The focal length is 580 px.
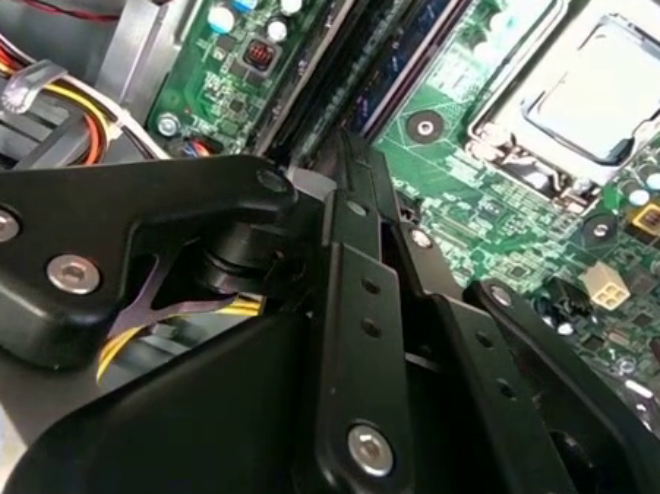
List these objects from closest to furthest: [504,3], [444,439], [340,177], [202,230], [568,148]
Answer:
[444,439] → [202,230] → [340,177] → [504,3] → [568,148]

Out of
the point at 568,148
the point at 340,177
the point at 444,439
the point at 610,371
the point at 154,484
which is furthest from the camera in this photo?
the point at 610,371

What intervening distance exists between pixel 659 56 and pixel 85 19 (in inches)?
7.02

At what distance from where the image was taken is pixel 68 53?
0.191 m

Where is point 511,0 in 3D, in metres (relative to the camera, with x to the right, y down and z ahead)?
(0.052, -0.071, 0.164)

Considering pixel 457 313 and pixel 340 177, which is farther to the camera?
pixel 340 177

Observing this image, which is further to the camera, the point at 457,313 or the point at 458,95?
the point at 458,95

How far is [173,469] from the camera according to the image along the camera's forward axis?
0.062 metres

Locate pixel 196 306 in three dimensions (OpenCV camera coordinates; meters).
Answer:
(-0.028, 0.012, 0.121)

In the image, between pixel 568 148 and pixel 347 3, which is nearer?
pixel 347 3

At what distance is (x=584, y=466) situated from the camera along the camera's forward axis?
9.8cm

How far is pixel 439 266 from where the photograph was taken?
5.01 inches

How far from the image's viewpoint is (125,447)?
0.061 meters

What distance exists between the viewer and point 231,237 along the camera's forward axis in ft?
0.368

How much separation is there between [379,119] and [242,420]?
129 mm

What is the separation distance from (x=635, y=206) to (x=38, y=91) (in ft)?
0.633

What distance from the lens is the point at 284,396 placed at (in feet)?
0.254

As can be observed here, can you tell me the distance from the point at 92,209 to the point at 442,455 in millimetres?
62

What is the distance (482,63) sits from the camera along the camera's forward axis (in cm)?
17.5

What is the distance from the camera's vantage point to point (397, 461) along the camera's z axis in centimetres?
6.8

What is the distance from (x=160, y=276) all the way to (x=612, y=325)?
19.4 centimetres

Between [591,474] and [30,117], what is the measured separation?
195 mm

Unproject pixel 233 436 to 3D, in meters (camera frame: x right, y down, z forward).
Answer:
(-0.011, 0.022, 0.069)
